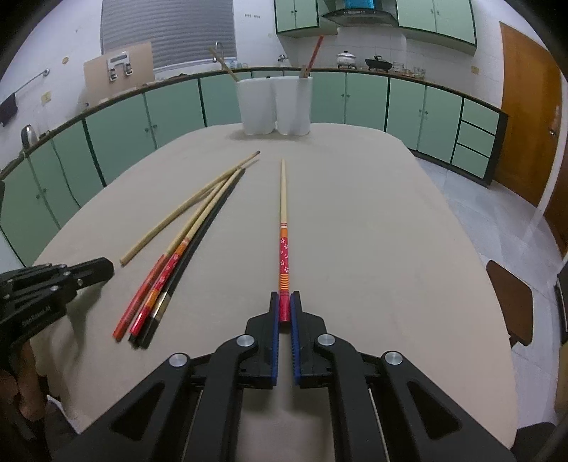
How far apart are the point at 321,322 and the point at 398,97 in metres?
2.252

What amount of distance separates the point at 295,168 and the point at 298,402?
25.7cm

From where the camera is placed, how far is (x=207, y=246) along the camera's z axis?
0.174m

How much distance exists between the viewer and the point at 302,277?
0.480 ft

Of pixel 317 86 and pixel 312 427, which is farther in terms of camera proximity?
pixel 317 86

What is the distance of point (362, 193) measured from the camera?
0.224m

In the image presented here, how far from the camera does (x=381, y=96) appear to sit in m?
1.612

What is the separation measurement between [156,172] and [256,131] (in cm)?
22.0

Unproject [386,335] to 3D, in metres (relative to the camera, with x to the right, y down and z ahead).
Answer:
(0.060, 0.055, 0.110)

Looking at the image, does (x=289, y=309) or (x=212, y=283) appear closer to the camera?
(x=289, y=309)

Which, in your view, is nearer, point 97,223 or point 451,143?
point 97,223

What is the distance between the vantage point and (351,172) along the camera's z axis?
263mm

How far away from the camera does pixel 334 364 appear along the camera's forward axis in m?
0.067

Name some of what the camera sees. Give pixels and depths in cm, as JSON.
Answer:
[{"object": "green cabinet fronts", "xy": [141, 117], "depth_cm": 103.4}]

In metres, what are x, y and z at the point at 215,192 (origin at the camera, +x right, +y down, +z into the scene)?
(-0.077, -0.057, 0.236)

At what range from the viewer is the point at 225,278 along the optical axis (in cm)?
14.8

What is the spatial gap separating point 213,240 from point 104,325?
11.9cm

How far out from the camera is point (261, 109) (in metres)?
0.375
